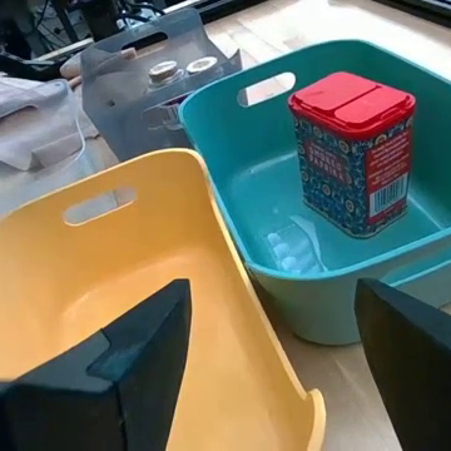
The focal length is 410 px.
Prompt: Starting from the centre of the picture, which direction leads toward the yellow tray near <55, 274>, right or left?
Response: Left.

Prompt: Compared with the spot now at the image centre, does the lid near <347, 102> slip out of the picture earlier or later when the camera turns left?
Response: Earlier.

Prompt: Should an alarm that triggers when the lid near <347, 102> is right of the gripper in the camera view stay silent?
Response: No.

